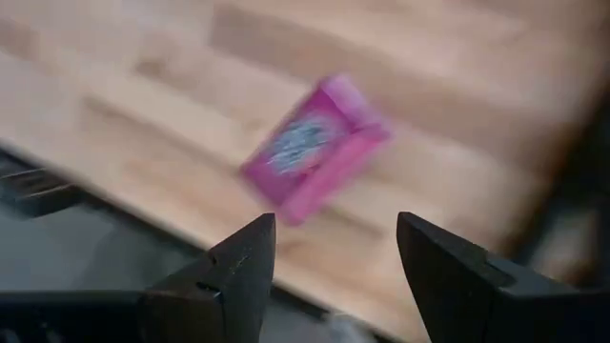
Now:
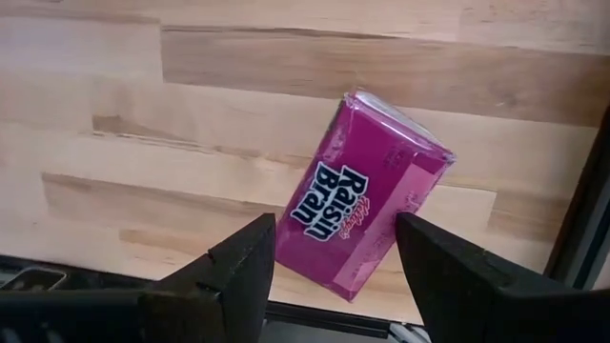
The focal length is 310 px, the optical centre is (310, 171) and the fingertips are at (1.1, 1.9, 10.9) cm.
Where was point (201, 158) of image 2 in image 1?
[214, 117]
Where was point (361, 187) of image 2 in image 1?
[317, 140]
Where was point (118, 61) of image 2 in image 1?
[175, 22]
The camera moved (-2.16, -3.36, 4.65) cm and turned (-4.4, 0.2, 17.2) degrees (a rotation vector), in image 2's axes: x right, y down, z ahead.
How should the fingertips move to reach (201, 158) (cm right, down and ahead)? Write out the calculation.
Match in image 1: (214, 117)
Lens distortion: small
Without the rotation = (214, 117) rotated by (4.4, -0.2, -17.2) degrees = (196, 124)
Disparity in y = 124 − 158 = -34 px
Pixels from centre = 124 − 171 = -47 px
Depth = (focal length × move down − pixels from centre × move ahead) ÷ disparity = (310 × (-3.36) − (-47) × 4.65) ÷ (-34) = (-1041.6 − (-218.55)) ÷ (-34) = -823.05 ÷ (-34) = 24.2 cm
Right of the camera = (x − centre x) × depth ÷ focal length = (201 − 310) × 24.2 ÷ 310 = -8.5 cm
Down from the camera = (y − centre y) × depth ÷ focal length = (158 − 171) × 24.2 ÷ 310 = -1.0 cm
Offset = (right, down, depth) − fingertips = (-8.5, -1.0, 24.2) − (1.1, 1.9, 10.9) = (-9.6, -2.9, 13.3) cm
Would the fingertips close on that exact spot? no
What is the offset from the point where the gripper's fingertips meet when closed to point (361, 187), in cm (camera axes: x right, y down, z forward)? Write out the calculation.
Match in image 1: (317, 140)
Lens distortion: small
Without the rotation = (317, 140) rotated by (4.4, -0.2, -17.2) degrees = (303, 116)
Disparity in y = 116 − 187 = -71 px
Pixels from centre = 116 − 171 = -55 px
Depth = (focal length × move down − pixels from centre × move ahead) ÷ disparity = (310 × (-3.36) − (-55) × 4.65) ÷ (-71) = (-1041.6 − (-255.75)) ÷ (-71) = -785.85 ÷ (-71) = 11.1 cm
Right of the camera = (x − centre x) × depth ÷ focal length = (361 − 310) × 11.1 ÷ 310 = 1.8 cm
Down from the camera = (y − centre y) × depth ÷ focal length = (187 − 171) × 11.1 ÷ 310 = 0.6 cm
Offset = (right, down, depth) − fingertips = (1.8, 0.6, 11.1) − (1.1, 1.9, 10.9) = (0.7, -1.3, 0.2) cm
Would the fingertips close on that exact spot? maybe
